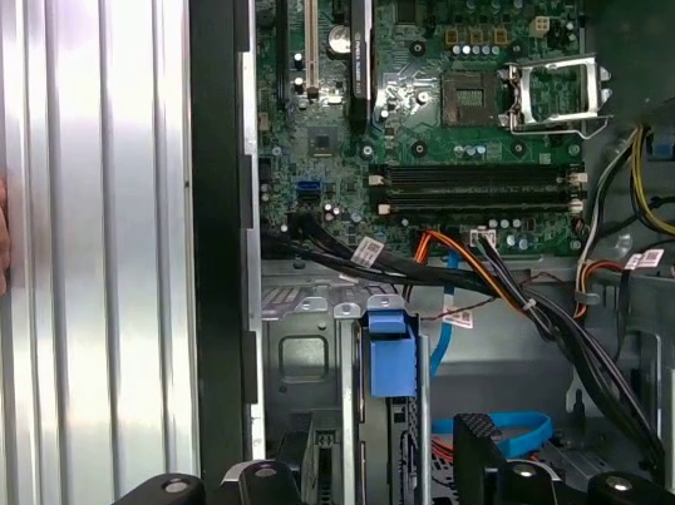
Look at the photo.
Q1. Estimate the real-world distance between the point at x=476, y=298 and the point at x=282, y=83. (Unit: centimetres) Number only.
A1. 20.4

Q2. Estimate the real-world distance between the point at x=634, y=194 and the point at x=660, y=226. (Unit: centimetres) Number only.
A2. 2.9

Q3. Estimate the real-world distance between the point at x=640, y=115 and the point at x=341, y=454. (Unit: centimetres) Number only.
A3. 28.5

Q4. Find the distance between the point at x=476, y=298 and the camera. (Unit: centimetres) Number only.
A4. 33.3

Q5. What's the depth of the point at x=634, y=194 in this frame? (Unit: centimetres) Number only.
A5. 34.8

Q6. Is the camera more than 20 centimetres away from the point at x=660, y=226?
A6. yes

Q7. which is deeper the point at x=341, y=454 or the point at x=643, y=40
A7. point at x=643, y=40

